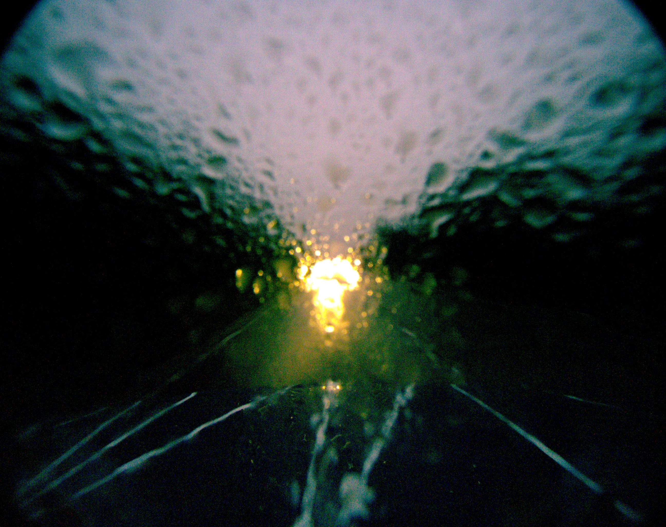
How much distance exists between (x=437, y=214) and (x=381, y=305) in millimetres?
20628

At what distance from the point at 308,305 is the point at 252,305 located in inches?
91.8

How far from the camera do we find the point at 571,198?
1228cm

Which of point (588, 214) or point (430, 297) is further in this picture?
point (588, 214)

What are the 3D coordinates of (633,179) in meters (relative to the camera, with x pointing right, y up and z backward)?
(10.72, 3.07, -8.37)

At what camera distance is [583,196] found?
462 inches

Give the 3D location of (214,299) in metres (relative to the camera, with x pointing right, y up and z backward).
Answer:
(-8.49, -2.32, -16.53)

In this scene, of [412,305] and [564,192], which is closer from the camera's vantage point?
[412,305]

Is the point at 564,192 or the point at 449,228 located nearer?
the point at 564,192

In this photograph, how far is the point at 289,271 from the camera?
143 feet

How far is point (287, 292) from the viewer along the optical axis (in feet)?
46.8

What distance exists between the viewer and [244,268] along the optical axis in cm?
2549

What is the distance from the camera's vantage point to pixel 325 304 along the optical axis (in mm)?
9109

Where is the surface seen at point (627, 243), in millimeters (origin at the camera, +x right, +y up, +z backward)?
(11365, 866, -9073)

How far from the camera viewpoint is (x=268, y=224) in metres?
62.2

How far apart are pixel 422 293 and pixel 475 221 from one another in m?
9.07

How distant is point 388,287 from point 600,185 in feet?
33.9

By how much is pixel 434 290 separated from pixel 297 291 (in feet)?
26.2

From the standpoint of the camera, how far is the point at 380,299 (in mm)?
10266

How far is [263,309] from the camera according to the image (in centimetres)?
925

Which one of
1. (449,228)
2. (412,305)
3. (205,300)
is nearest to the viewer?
(412,305)

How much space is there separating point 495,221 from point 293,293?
1364cm

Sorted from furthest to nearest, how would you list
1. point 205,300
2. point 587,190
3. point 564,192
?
point 205,300 > point 564,192 > point 587,190
